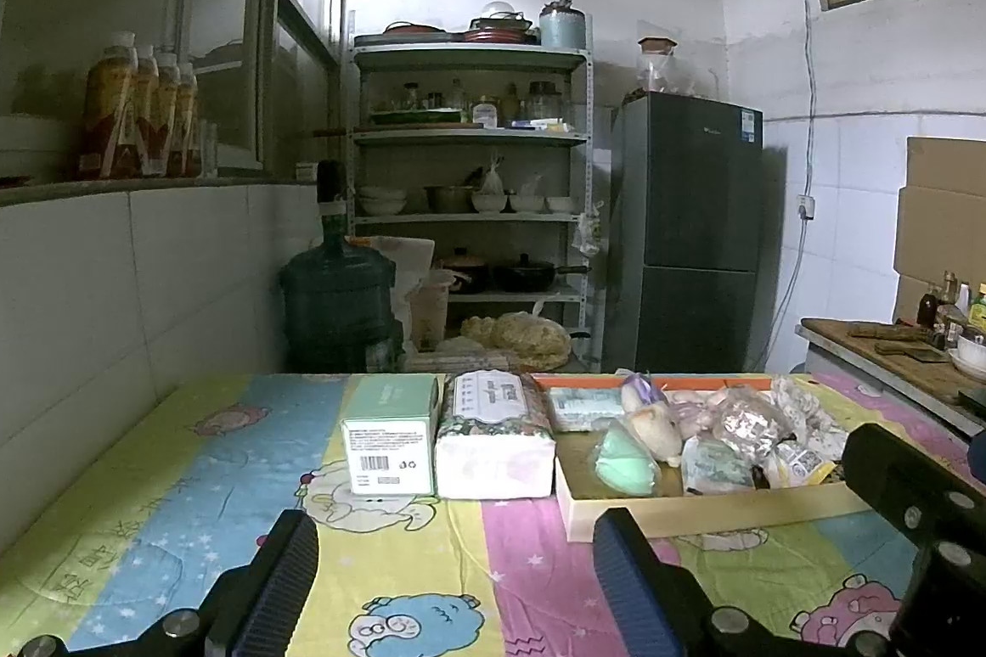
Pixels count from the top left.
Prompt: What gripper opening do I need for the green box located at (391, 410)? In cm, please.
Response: approximately 6.6cm

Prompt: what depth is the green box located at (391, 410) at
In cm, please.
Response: approximately 37.6cm

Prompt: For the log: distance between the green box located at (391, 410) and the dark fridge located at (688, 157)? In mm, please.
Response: approximately 1934mm

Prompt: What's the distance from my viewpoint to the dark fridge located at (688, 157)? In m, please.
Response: approximately 1.792m

